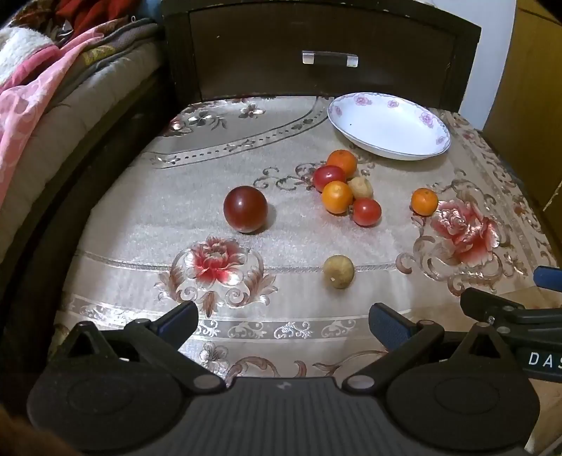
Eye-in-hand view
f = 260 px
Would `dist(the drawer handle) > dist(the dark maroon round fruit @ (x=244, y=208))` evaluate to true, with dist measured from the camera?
yes
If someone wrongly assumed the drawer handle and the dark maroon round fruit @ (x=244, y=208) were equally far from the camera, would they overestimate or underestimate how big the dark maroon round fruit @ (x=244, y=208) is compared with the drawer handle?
overestimate
